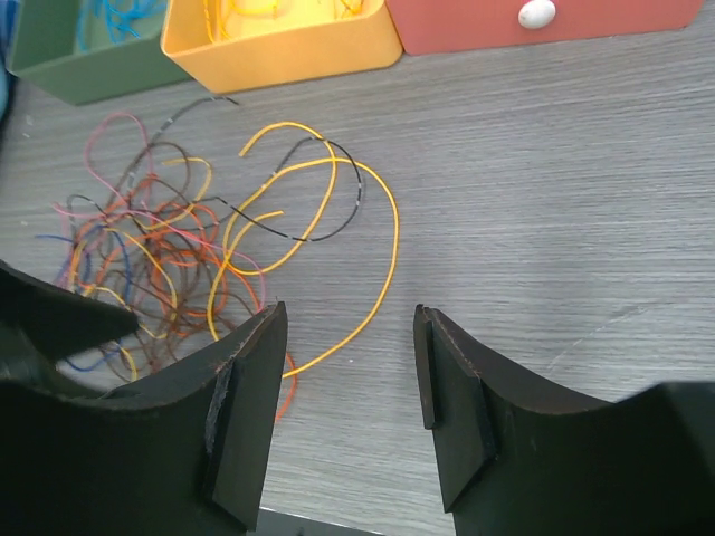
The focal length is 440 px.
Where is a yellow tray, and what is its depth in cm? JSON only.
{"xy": [282, 41], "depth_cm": 31.1}
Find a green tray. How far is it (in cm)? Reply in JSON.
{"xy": [43, 27], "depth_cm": 42.9}
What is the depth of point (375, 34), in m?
0.30
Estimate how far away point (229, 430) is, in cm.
8.7
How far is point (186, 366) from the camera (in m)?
0.09
